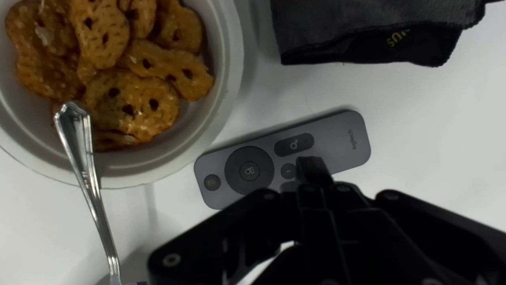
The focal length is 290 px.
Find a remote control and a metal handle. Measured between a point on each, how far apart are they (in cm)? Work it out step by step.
Remote control: at (252, 165), depth ≈ 22.9 cm
Metal handle: at (72, 121), depth ≈ 15.6 cm
Offset across the image ≈ 10.0 cm
Depth offset = 22.9 - 15.6 = 7.3 cm
Total distance = sqrt(offset across the image^2 + depth offset^2) = sqrt(10.0^2 + 7.3^2) = 12.4 cm
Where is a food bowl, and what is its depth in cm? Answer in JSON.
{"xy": [134, 166], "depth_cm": 17.7}
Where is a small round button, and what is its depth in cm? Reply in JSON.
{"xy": [211, 180], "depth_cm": 22.8}
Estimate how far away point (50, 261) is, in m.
0.23
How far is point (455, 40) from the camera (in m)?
0.22
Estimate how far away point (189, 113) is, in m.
0.20
